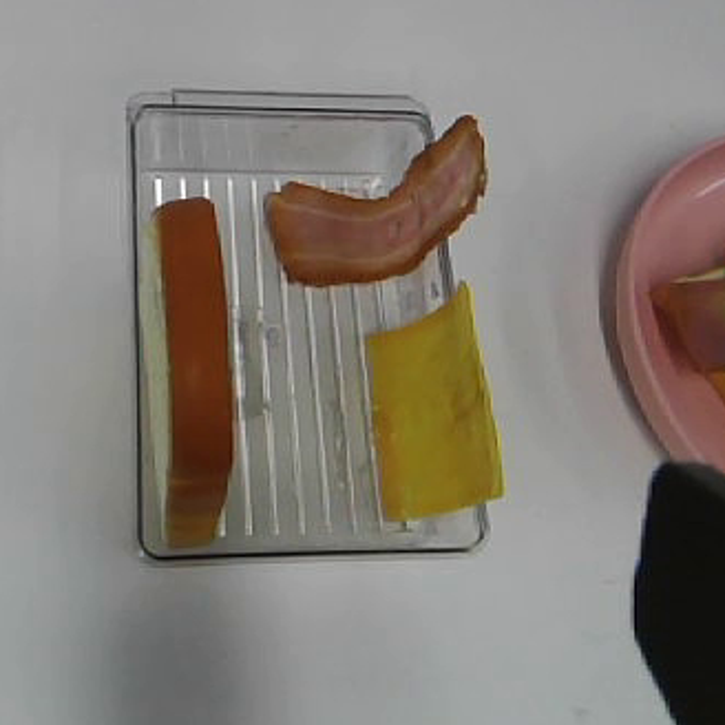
[request] How far are the tips of the gripper jaws from the yellow cheese slice?
[reply] About 33.7cm
[request] How far are the tips of the gripper jaws from the tray located at 306,496?
[reply] About 34.5cm
